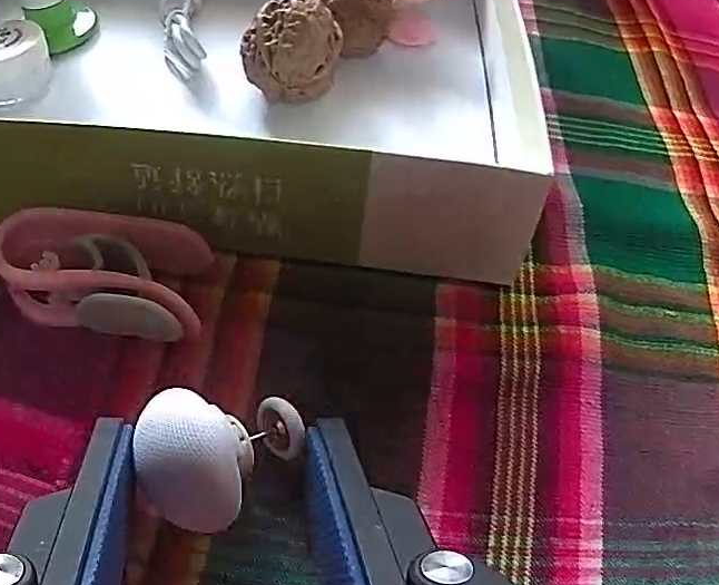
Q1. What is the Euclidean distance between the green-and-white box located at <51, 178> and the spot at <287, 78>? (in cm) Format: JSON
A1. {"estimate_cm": 7.0}

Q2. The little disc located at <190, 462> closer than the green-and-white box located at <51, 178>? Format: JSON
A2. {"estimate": true}

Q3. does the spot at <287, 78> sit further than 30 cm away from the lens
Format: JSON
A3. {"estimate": false}

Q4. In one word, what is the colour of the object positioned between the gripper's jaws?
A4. White

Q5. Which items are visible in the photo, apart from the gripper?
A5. A box, walnuts, a coiled white cable, a green item, a pink-and-grey looped object, a white rounded object with a small wheel-like part, and a plaid cloth.

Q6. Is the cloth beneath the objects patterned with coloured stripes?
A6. Yes, it is.

